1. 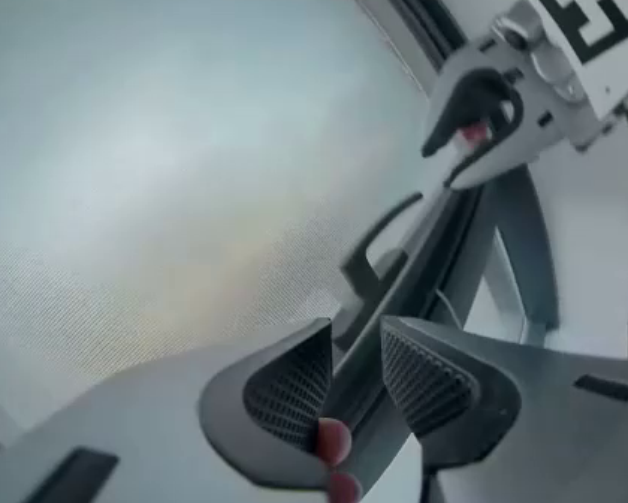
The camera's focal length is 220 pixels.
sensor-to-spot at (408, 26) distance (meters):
0.248
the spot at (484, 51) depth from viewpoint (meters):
0.092
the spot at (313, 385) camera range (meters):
0.095
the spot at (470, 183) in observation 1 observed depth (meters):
0.139
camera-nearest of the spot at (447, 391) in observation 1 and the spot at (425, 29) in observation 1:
spot at (447, 391) in observation 1
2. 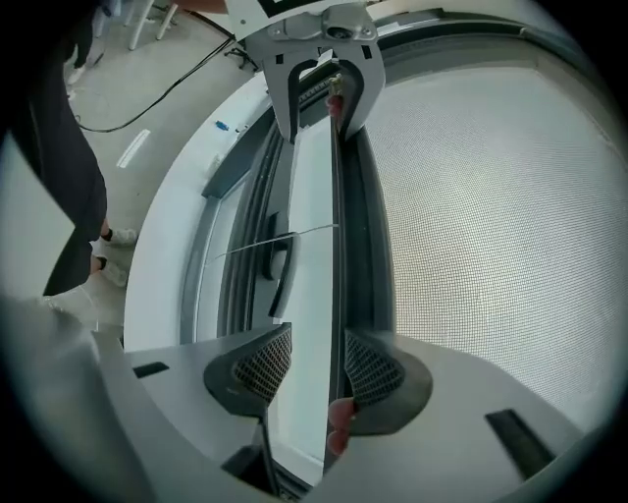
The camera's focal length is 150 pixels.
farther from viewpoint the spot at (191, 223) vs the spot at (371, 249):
spot at (191, 223)
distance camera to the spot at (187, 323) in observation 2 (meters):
0.553
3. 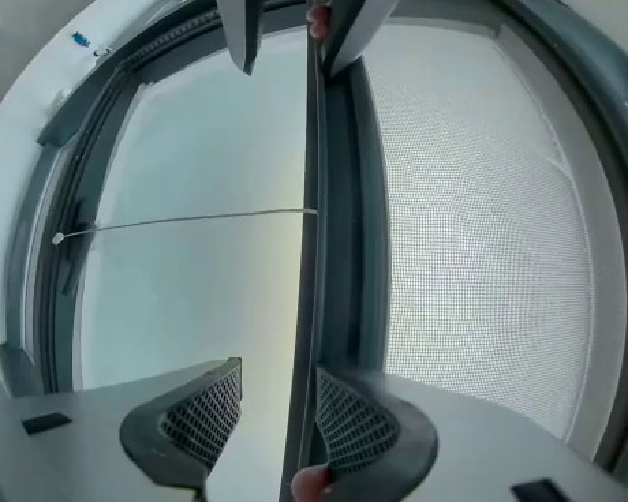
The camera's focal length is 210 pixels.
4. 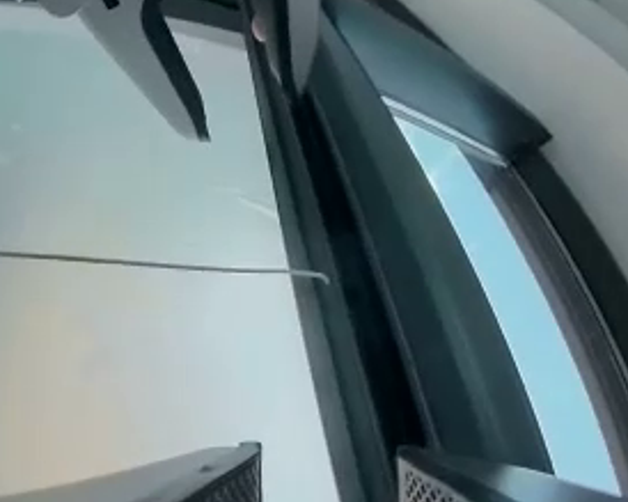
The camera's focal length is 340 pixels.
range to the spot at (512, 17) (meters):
0.843
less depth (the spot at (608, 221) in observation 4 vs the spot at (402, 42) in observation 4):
spot at (402, 42) in observation 4
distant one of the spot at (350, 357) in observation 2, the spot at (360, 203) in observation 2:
spot at (360, 203) in observation 2
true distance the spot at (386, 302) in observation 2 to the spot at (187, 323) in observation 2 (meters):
0.891
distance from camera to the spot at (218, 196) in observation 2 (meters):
0.721
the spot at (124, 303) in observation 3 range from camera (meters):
0.196
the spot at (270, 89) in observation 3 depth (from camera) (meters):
0.235
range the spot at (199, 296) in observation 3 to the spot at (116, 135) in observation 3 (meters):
0.409
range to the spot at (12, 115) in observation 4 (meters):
0.207
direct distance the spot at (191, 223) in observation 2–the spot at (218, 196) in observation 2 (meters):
0.216
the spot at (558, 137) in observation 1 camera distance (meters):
0.077
